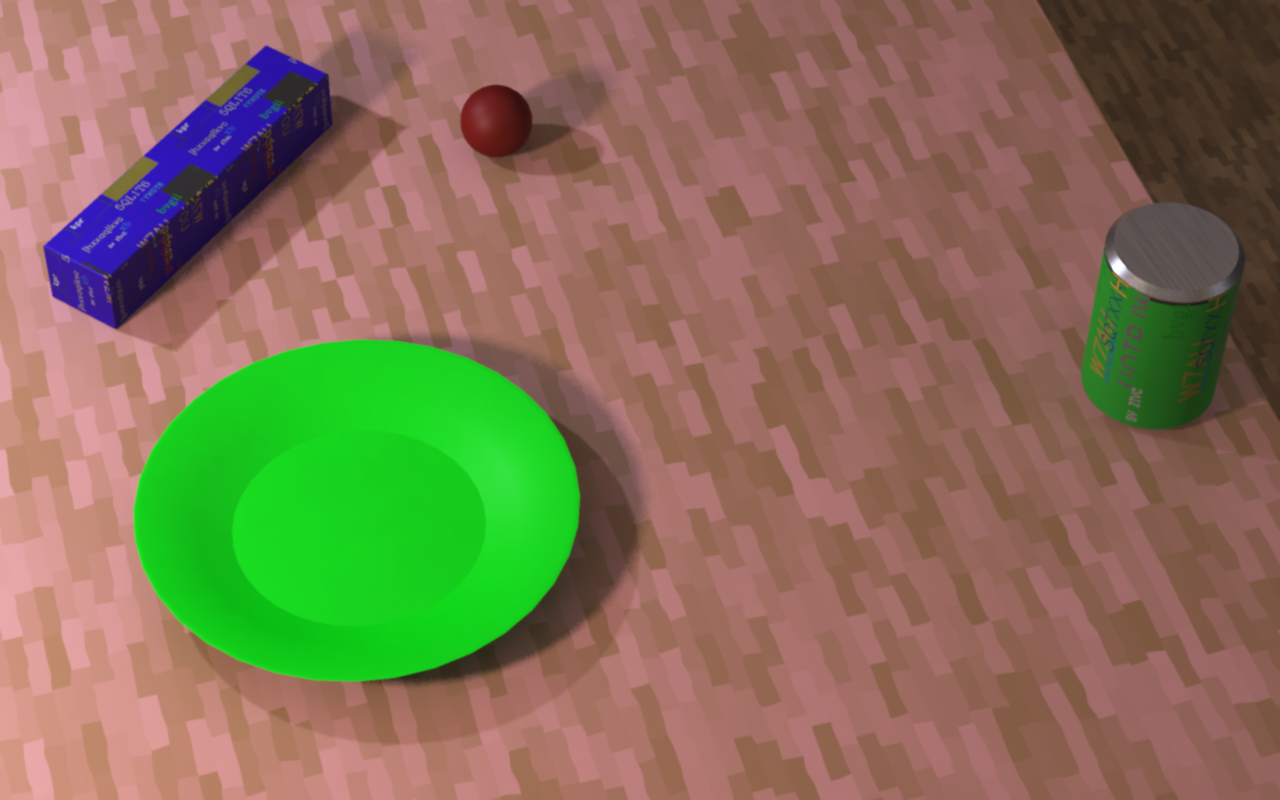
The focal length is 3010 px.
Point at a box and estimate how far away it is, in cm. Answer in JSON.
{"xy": [188, 187], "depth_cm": 170.7}
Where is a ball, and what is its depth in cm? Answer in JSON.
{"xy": [496, 121], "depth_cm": 175.7}
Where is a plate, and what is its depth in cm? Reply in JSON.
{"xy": [356, 510], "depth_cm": 160.0}
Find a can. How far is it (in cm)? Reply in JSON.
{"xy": [1161, 315], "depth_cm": 158.1}
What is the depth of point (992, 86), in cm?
183.8
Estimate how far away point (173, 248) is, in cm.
170.5
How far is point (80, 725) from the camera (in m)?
1.509
